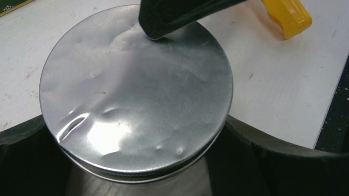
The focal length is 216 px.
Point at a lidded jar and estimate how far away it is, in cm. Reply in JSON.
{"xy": [135, 91], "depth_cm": 8.5}
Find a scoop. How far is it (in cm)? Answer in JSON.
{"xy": [286, 10], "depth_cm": 17.0}
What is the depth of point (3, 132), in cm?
8.6
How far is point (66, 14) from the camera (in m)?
0.197
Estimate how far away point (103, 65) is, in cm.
9.1
